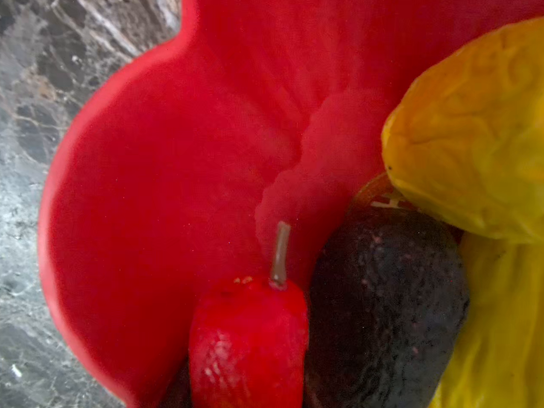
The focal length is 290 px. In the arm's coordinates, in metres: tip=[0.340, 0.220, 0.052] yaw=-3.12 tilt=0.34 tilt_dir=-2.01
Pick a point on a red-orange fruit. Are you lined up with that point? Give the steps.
Red-orange fruit: at (248, 336)
Going straight down, the gripper lands at: (242, 362)
Offset right in the image ~ -0.001 m
Offset up in the image ~ 0.024 m
Image right, in the arm's axes = (cos(yaw), sin(yaw)) = (cos(-3.12), sin(-3.12)) = (-1.000, -0.022)
Image up, in the arm's axes = (-sin(yaw), cos(yaw)) = (0.022, -1.000)
Move = offset right * image right + offset up * image up = -0.001 * (-1.000, -0.022) + 0.024 * (0.022, -1.000) = (0.002, -0.024) m
Goal = tip + move = (0.340, 0.220) + (0.002, -0.024) = (0.342, 0.196) m
Distance to move = sqrt(0.002**2 + (-0.024)**2) = 0.024 m
Lined up (within 0.02 m)? 0.024 >= 0.02, so no
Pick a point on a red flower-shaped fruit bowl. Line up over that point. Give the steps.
Red flower-shaped fruit bowl: at (170, 158)
Going straight down, the gripper lands at: (242, 362)
Offset right in the image ~ -0.020 m
Offset up in the image ~ 0.061 m
Image right, in the arm's axes = (cos(yaw), sin(yaw)) = (cos(-3.12), sin(-3.12)) = (-1.000, -0.022)
Image up, in the arm's axes = (-sin(yaw), cos(yaw)) = (0.022, -1.000)
Move = offset right * image right + offset up * image up = -0.020 * (-1.000, -0.022) + 0.061 * (0.022, -1.000) = (0.021, -0.061) m
Goal = tip + move = (0.340, 0.220) + (0.021, -0.061) = (0.361, 0.159) m
Distance to move = sqrt(0.021**2 + (-0.061)**2) = 0.065 m
Lined up already (within 0.02 m)? 0.065 >= 0.02, so no
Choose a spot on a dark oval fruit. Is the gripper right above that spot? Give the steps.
Dark oval fruit: at (388, 313)
Going straight down, the gripper lands at: (242, 362)
Offset right in the image ~ 0.044 m
Offset up in the image ~ 0.017 m
Image right, in the arm's axes = (cos(yaw), sin(yaw)) = (cos(-3.12), sin(-3.12)) = (-1.000, -0.022)
Image up, in the arm's axes = (-sin(yaw), cos(yaw)) = (0.022, -1.000)
Move = offset right * image right + offset up * image up = 0.044 * (-1.000, -0.022) + 0.017 * (0.022, -1.000) = (-0.044, -0.018) m
Goal = tip + move = (0.340, 0.220) + (-0.044, -0.018) = (0.296, 0.202) m
Distance to move = sqrt((-0.044)**2 + (-0.018)**2) = 0.048 m
Lined up (within 0.02 m)? 0.048 >= 0.02, so no
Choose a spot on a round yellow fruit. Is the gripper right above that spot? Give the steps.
Round yellow fruit: at (526, 136)
Going straight down, the gripper lands at: (242, 362)
Offset right in the image ~ 0.063 m
Offset up in the image ~ 0.067 m
Image right, in the arm's axes = (cos(yaw), sin(yaw)) = (cos(-3.12), sin(-3.12)) = (-1.000, -0.022)
Image up, in the arm's axes = (-sin(yaw), cos(yaw)) = (0.022, -1.000)
Move = offset right * image right + offset up * image up = 0.063 * (-1.000, -0.022) + 0.067 * (0.022, -1.000) = (-0.062, -0.068) m
Goal = tip + move = (0.340, 0.220) + (-0.062, -0.068) = (0.278, 0.152) m
Distance to move = sqrt((-0.062)**2 + (-0.068)**2) = 0.092 m
Lined up (within 0.02 m)? 0.092 >= 0.02, so no
